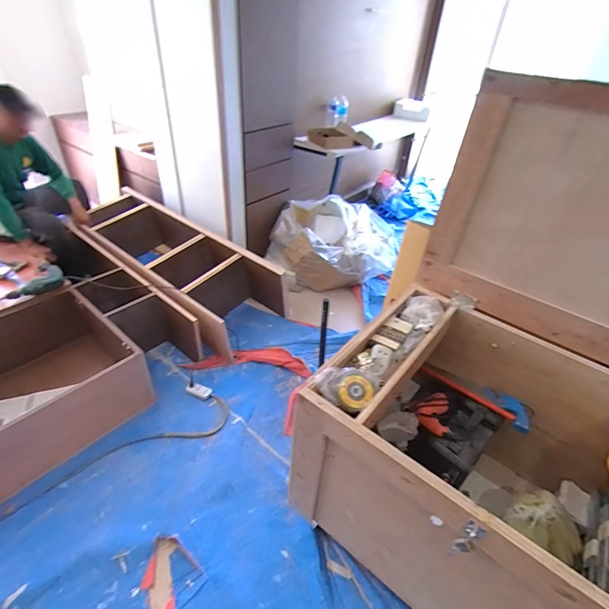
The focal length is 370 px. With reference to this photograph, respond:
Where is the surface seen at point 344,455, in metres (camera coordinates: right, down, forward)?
(0.102, 0.388, 0.946)

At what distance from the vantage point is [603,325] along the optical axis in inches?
41.23

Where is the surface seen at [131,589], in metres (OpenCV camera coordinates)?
(-0.553, 0.910, 1.177)

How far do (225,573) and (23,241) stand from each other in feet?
6.765

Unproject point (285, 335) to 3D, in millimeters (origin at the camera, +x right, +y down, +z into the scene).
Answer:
(-109, 179, 2138)

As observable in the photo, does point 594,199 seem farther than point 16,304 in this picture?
No

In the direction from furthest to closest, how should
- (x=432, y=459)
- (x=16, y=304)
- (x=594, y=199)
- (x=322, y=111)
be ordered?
1. (x=322, y=111)
2. (x=16, y=304)
3. (x=432, y=459)
4. (x=594, y=199)

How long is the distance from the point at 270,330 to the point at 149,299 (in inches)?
26.77

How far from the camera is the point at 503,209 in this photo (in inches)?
43.09

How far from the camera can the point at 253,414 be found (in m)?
1.729

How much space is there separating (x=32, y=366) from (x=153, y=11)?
182.1 centimetres

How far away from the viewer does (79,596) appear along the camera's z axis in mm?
1152

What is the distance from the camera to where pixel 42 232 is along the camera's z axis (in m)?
2.179

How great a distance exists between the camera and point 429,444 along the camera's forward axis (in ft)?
3.820

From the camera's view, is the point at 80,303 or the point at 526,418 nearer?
the point at 526,418

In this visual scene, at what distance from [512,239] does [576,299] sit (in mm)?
253

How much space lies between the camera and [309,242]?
7.301 feet

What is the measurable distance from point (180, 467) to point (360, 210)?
6.829ft

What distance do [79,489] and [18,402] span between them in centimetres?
61.3

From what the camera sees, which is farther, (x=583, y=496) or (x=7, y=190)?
(x=7, y=190)

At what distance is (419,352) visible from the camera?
3.466ft

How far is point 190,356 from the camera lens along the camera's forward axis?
2.162 meters

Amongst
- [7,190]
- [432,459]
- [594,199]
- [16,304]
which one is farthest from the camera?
[7,190]
